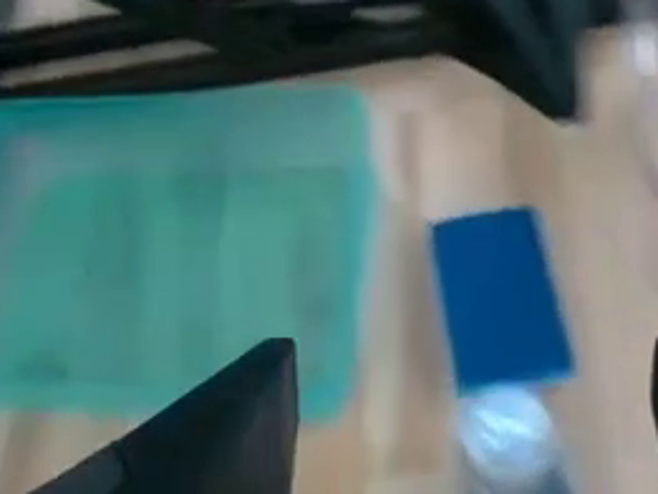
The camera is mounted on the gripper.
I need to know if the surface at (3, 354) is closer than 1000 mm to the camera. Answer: yes
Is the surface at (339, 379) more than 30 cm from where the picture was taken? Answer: yes
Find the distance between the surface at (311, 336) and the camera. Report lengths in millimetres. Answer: ~473 mm
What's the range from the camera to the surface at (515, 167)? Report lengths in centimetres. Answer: ~49.4 cm
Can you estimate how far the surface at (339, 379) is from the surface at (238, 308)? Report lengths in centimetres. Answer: ~7.9 cm
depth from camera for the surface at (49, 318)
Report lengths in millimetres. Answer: ~524 mm
